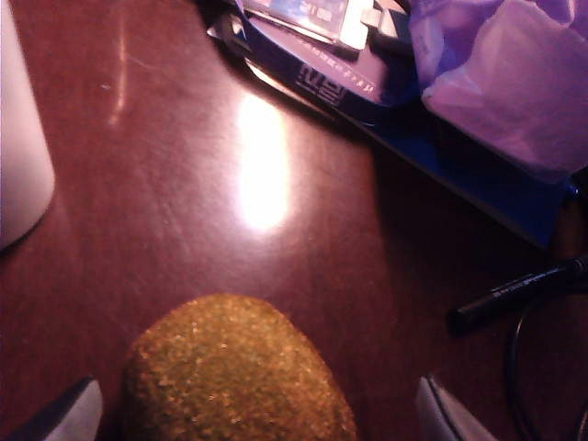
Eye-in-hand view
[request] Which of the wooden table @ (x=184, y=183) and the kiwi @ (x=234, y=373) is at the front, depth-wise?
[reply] Going with the kiwi.
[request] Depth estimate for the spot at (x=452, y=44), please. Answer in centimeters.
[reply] Roughly 19.1 cm.
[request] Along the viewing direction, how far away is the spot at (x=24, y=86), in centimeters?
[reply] Estimated at 11.8 cm.
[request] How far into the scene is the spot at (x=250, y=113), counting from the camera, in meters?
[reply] It's 0.210 m away.
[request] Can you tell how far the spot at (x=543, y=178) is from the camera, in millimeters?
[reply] Roughly 227 mm from the viewpoint.
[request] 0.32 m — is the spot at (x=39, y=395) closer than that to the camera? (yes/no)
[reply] Yes.
